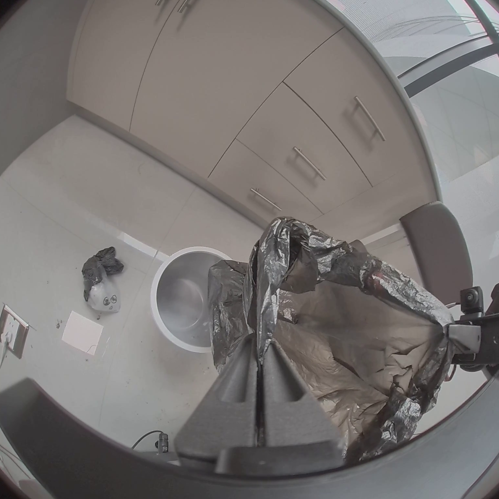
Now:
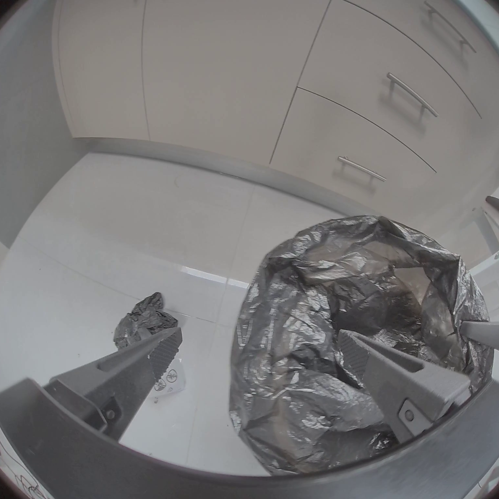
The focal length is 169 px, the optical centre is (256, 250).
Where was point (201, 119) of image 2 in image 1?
[170, 134]
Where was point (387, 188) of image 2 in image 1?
[284, 215]
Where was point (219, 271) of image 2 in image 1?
[154, 241]
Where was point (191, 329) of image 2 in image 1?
[130, 274]
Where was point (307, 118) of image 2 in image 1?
[237, 159]
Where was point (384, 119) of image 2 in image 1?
[287, 173]
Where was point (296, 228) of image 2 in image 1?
[215, 225]
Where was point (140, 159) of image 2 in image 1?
[116, 138]
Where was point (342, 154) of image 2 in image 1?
[255, 186]
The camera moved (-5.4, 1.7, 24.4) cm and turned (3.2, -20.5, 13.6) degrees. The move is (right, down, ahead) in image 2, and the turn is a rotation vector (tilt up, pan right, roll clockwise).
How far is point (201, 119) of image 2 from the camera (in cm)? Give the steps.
In image 1: (170, 134)
Lens distortion: too large to triangulate
Depth ≈ 35.0 cm
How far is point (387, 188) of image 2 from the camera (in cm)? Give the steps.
In image 1: (284, 215)
Lens distortion: too large to triangulate
Depth ≈ 41.2 cm
